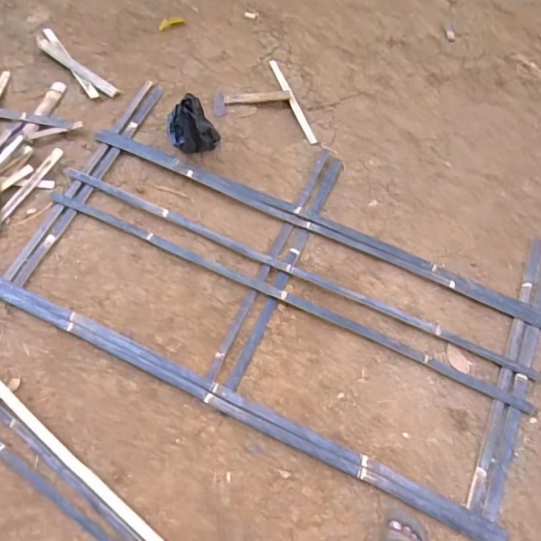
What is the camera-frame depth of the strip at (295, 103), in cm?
166.7
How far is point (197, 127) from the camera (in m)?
1.427
